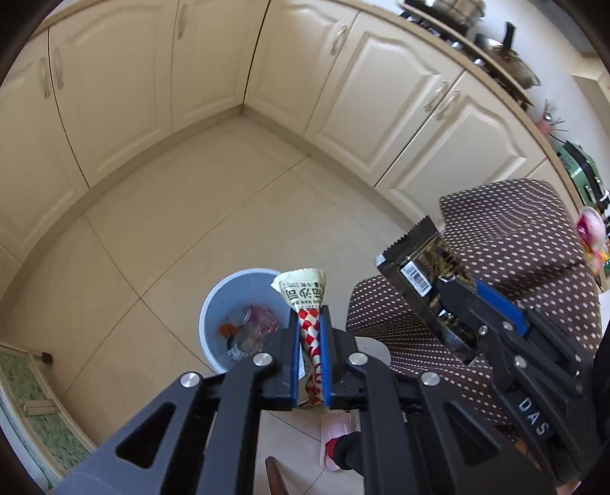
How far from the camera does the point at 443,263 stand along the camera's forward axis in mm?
131

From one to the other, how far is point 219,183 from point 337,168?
0.535m

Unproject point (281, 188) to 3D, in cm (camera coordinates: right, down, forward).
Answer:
(-10.5, -26.9, 93.5)

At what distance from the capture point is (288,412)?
1.879ft

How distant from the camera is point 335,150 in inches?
37.88

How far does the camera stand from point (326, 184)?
1029mm

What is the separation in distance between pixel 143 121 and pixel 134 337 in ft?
2.441

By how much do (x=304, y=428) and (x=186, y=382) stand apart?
27.14 inches

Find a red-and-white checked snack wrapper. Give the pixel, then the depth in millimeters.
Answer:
(305, 295), 118 millimeters

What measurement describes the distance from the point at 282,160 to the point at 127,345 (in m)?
0.960

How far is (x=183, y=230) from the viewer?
722mm

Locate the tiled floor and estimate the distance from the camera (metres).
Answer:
[172, 213], 0.733 metres

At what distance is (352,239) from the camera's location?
0.928 metres

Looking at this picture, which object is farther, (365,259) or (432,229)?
(365,259)

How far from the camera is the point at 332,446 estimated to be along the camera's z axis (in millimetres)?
485

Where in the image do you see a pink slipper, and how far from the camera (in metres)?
(331, 434), 0.524 metres

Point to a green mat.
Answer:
(56, 434)

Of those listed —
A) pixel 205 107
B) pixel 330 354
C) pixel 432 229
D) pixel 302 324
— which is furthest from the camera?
pixel 205 107

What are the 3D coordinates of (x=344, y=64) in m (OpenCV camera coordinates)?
(0.138, -0.700, 0.649)

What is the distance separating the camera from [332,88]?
2.472 ft

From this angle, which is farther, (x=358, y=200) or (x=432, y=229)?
(x=358, y=200)

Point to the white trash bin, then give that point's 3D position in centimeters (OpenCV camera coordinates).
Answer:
(217,301), at (-18.6, 9.8, 45.8)
